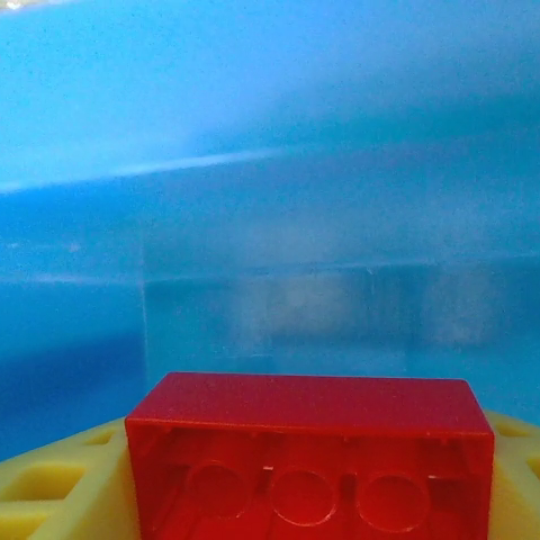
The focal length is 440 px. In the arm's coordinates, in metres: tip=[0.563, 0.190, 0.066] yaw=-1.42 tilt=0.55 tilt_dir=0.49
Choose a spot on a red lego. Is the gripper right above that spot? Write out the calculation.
Red lego: at (242, 456)
Going straight down, the gripper lands at: (304, 436)
Gap right in the picture ~ -0.007 m
Gap up in the picture ~ 0.002 m
Picture right, in the arm's axes = (cos(yaw), sin(yaw)) = (cos(-1.42), sin(-1.42)) = (0.150, -0.989)
Picture up, in the arm's axes = (-sin(yaw), cos(yaw)) = (0.989, 0.150)
Move = gap right * picture right + gap up * picture up = -0.007 * (0.150, -0.989) + 0.002 * (0.989, 0.150) = (0.001, 0.007) m
New position = tip + move = (0.563, 0.190) + (0.001, 0.007) = (0.564, 0.197) m
Length of the move = sqrt(0.001**2 + 0.007**2) = 0.007 m
Lined up (within 0.02 m)? 0.007 < 0.02, so yes
